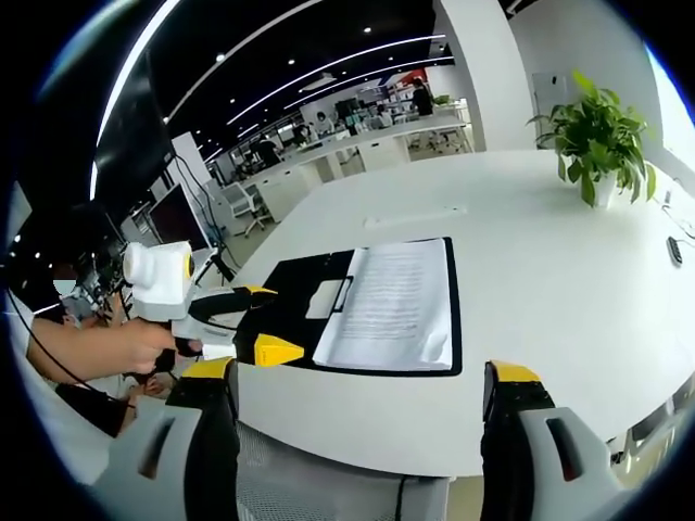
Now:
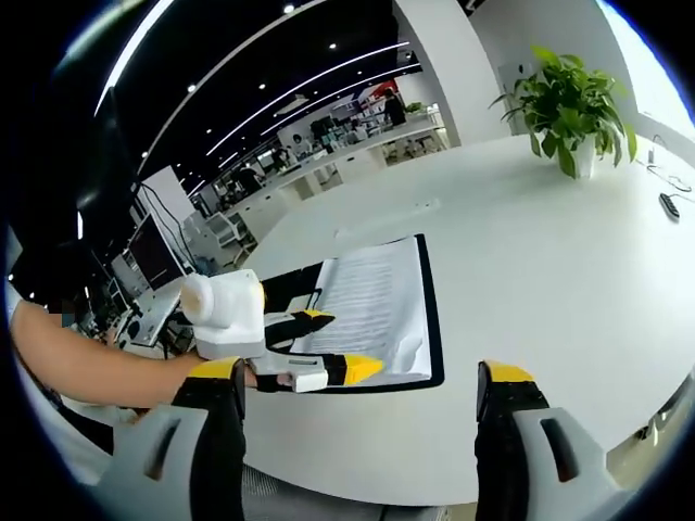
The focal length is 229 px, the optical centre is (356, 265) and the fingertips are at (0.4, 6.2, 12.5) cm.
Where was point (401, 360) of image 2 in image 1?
[429, 350]
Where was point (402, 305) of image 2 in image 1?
[431, 302]
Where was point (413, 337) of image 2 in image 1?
[440, 332]
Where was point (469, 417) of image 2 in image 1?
[477, 412]
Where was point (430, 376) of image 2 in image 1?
[451, 366]
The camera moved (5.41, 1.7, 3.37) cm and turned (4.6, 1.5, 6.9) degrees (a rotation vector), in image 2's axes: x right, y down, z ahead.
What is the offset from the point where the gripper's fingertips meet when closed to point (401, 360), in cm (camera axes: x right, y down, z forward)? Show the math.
Same point in image 1: (429, 350)
Lens distortion: too large to triangulate
Estimated depth ≈ 24.6 cm
Right of the camera ≈ 5.1 cm
Down from the camera ≈ 11.0 cm
From the fingertips = (right, down, depth) - fingertips = (5.1, 11.0, 24.6) - (0.4, 6.2, 12.5) = (4.7, 4.8, 12.1) cm
If I closed now, would that point be between the fingertips? no
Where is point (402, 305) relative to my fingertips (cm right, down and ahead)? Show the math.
Same point in image 1: (431, 302)
Lens distortion: too large to triangulate
Estimated depth ≈ 32.2 cm
Right of the camera ≈ 6.5 cm
Down from the camera ≈ 5.8 cm
From the fingertips = (right, down, depth) - fingertips = (6.5, 5.8, 32.2) - (0.4, 6.2, 12.5) = (6.1, -0.4, 19.7) cm
If I closed now, would that point be between the fingertips? no
